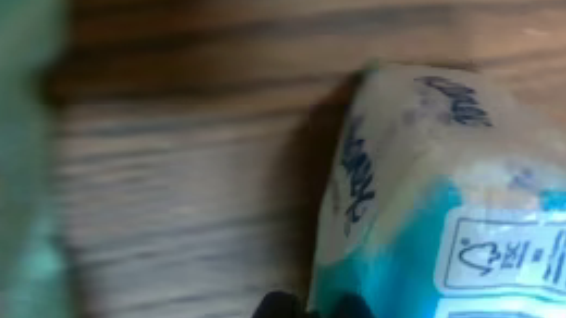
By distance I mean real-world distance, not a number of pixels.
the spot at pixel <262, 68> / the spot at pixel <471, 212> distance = 4.6 cm
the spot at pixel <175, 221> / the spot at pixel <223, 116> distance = 2.1 cm
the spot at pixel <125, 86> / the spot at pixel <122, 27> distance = 1.0 cm
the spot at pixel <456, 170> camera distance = 9.4 cm
